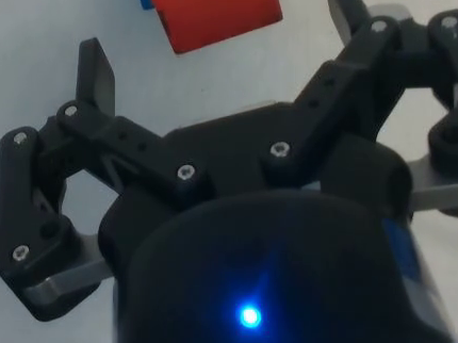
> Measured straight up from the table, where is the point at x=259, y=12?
Its height is 10.7 cm.
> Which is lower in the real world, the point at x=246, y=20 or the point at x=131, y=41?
The point at x=131, y=41 is lower.
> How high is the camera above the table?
It's 34.2 cm up.
